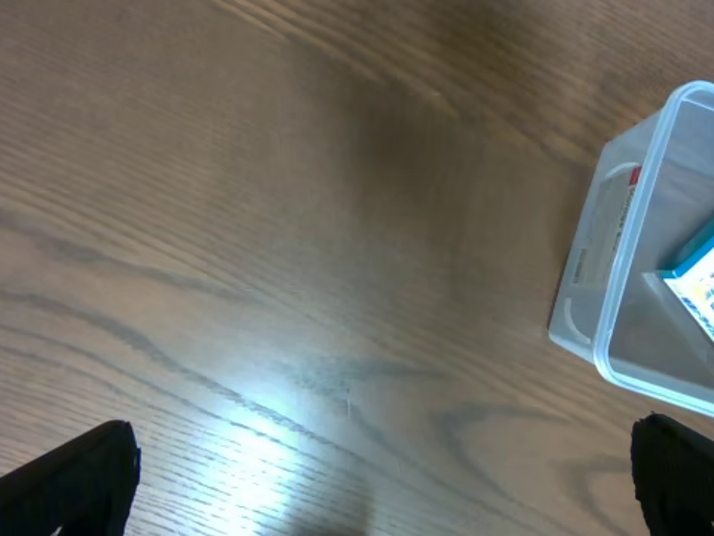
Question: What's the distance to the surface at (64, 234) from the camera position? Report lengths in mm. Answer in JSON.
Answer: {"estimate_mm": 349}

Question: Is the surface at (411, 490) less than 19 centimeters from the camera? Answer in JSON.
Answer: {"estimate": false}

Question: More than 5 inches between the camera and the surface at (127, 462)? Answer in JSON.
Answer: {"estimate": false}

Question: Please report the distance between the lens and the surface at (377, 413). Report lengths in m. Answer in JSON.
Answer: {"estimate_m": 0.355}

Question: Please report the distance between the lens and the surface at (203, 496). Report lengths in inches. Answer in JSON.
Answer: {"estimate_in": 13.8}

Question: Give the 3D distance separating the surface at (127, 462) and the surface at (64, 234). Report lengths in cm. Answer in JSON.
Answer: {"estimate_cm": 30.3}

